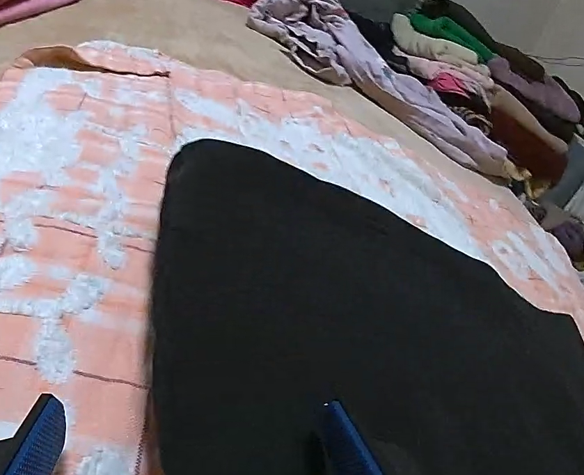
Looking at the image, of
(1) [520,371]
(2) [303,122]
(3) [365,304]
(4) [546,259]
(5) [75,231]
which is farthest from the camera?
(4) [546,259]

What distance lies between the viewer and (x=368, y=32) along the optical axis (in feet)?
5.583

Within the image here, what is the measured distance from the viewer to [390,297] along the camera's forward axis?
0.228 meters

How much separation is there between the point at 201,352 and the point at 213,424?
28 millimetres

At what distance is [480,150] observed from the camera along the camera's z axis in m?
0.858

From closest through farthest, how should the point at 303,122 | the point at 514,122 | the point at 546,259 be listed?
the point at 303,122 < the point at 546,259 < the point at 514,122

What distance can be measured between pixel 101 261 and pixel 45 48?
0.282 metres

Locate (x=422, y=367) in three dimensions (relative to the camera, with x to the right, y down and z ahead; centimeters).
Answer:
(6.7, 6.2, 20.1)

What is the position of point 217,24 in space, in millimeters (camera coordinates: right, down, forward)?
(-138, -474, 853)

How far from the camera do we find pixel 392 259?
0.850 feet

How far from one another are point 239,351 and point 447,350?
0.428 ft

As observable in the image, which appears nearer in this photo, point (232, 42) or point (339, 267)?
point (339, 267)

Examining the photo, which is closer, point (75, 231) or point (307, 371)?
point (307, 371)

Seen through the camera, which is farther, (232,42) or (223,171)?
(232,42)

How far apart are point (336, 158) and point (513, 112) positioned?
1576 mm

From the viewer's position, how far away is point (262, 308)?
0.174 m

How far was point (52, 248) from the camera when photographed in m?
0.175

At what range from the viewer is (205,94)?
1.413 feet

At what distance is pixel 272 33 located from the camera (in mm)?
917

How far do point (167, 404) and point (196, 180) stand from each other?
12.7 cm

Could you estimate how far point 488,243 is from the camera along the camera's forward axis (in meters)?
0.511

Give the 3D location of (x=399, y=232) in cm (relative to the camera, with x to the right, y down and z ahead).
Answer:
(7.5, -0.5, 29.1)

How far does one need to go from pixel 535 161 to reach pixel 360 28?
962 millimetres
